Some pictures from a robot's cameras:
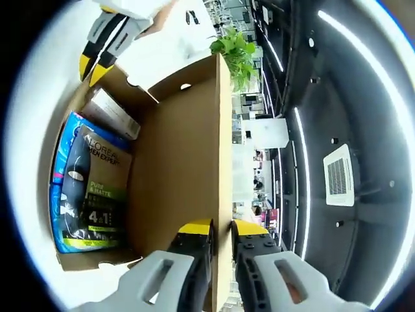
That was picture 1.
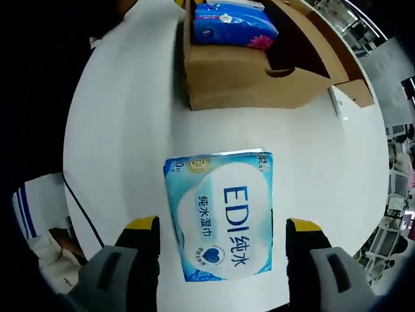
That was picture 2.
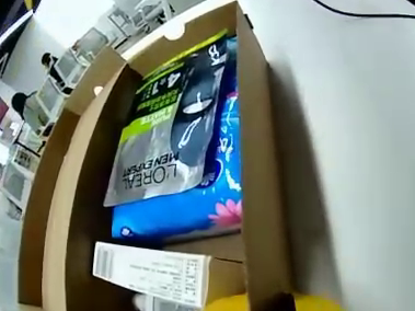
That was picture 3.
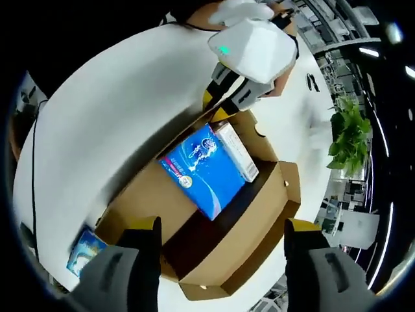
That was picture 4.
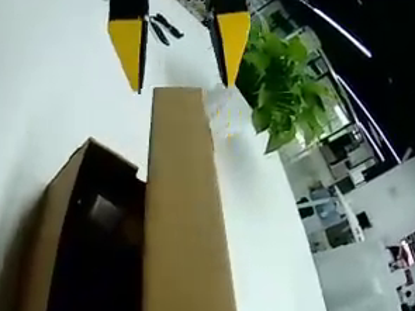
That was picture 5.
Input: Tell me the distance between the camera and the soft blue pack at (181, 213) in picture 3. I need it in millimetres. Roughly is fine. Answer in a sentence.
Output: Looking through the camera, the soft blue pack at (181, 213) in picture 3 is about 144 millimeters away.
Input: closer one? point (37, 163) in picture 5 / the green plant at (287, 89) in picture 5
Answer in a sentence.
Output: Point (37, 163) in picture 5 and the green plant at (287, 89) in picture 5 differ in depth, and the closer of them is point (37, 163) in picture 5.
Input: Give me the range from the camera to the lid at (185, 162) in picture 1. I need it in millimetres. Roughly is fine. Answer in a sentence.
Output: The lid at (185, 162) in picture 1 is at a depth of 168 millimeters.
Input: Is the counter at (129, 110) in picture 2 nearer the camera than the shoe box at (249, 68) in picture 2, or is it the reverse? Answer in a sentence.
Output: Weighing the counter at (129, 110) in picture 2 against the shoe box at (249, 68) in picture 2 for camera distance, the nearer is the shoe box.
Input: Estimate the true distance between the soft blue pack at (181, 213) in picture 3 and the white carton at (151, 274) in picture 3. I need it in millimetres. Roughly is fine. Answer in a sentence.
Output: The straight-line distance between the soft blue pack at (181, 213) in picture 3 and the white carton at (151, 274) in picture 3 is 43 millimeters.
